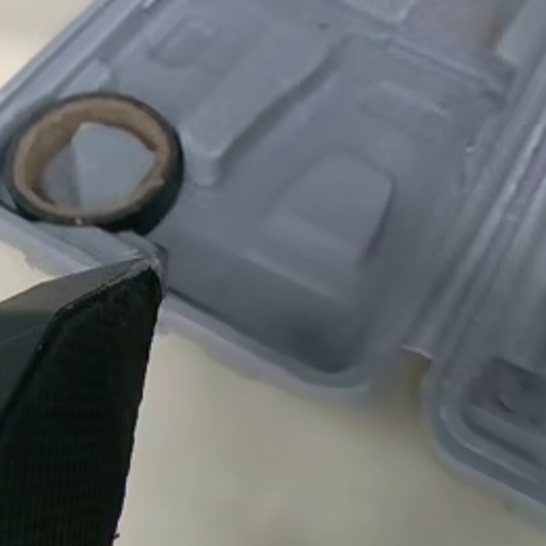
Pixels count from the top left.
Would a 100 mm slot accommodate the black tape roll at x=49, y=131 widthwise? yes
I want to know how far the tool case at x=479, y=131 is from the camera. roughly 228 mm
what is distance of the black tape roll at x=49, y=131 to the camera roughly 211 mm
